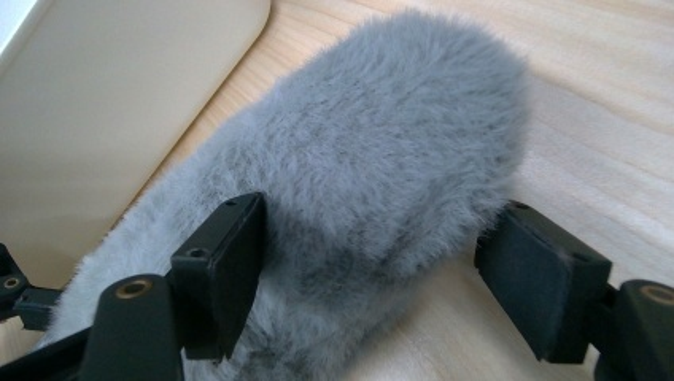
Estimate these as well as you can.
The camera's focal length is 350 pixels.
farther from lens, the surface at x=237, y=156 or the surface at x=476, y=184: the surface at x=237, y=156
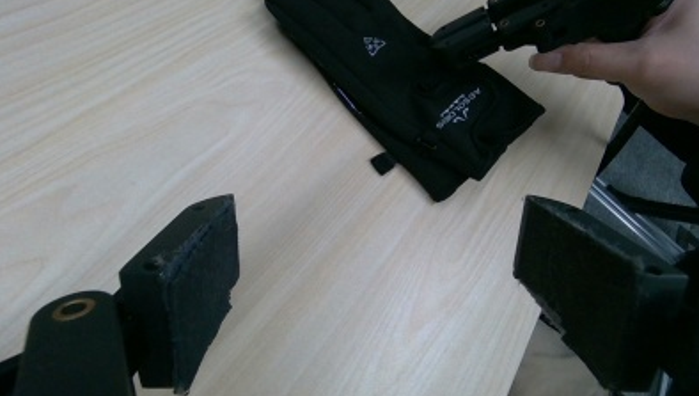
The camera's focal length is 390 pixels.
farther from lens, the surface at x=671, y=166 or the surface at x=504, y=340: the surface at x=671, y=166
